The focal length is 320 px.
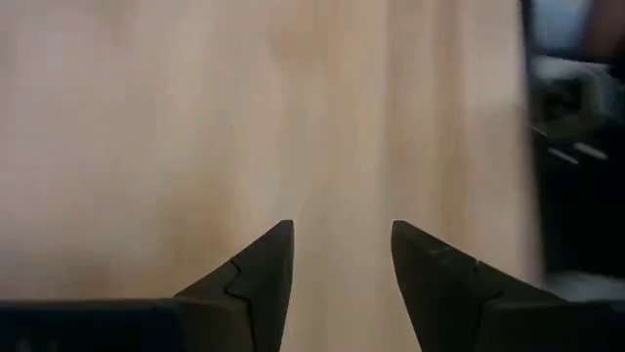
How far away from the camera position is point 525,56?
1.036 ft

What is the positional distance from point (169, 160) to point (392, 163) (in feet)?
0.513

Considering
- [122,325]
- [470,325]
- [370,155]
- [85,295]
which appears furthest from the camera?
[370,155]

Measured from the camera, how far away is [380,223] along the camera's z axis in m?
0.229

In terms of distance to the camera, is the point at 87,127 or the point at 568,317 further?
the point at 87,127

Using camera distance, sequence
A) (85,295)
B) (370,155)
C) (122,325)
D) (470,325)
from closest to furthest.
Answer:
(122,325)
(470,325)
(85,295)
(370,155)

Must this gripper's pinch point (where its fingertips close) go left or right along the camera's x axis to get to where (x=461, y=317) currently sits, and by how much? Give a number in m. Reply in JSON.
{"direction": "right", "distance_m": 0.020}

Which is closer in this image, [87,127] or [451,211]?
[87,127]

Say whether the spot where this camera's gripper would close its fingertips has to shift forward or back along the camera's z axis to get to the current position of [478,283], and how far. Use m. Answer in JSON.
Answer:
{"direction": "back", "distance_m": 0.046}

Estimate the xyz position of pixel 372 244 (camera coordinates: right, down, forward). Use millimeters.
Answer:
(41, 46, 223)

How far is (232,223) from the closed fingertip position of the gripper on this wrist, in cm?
10.8

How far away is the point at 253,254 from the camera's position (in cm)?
7.7

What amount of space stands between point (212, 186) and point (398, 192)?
0.134m

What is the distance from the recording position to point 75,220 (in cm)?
17.2

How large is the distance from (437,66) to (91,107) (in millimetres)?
265

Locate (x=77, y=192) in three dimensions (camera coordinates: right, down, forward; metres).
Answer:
(-0.133, 0.007, 0.175)

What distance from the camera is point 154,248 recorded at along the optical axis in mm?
181

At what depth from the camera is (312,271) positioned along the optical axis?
20.6 cm

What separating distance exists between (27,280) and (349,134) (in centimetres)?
20.7

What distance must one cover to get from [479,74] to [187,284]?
0.975 feet

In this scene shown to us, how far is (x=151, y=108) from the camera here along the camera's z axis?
0.197 meters

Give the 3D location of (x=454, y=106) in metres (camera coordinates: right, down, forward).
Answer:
(0.122, -0.064, 0.274)

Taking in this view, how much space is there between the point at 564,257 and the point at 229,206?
0.285 metres

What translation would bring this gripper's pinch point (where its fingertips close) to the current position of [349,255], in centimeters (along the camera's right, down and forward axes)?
(1.3, 3.3, 10.6)

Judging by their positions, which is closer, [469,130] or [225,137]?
[225,137]

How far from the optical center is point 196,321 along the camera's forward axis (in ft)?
0.120

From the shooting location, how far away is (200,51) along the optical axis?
0.214m
